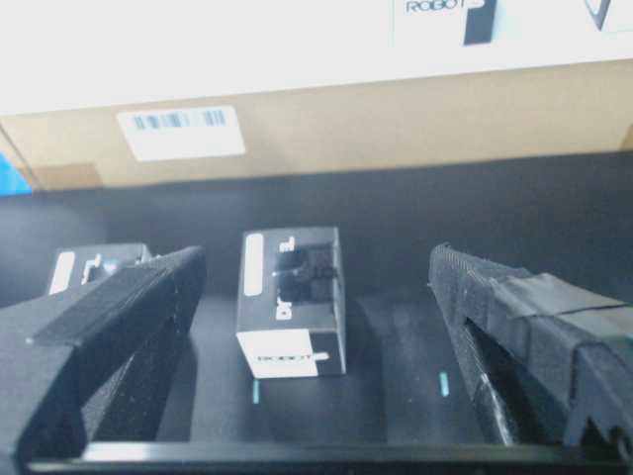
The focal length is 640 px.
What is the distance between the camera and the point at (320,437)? ~0.315 m.
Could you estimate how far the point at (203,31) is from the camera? ~0.332 m.
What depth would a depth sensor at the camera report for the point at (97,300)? ~0.104 m.
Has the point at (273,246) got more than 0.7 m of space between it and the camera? No.
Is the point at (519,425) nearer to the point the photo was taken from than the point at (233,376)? Yes.
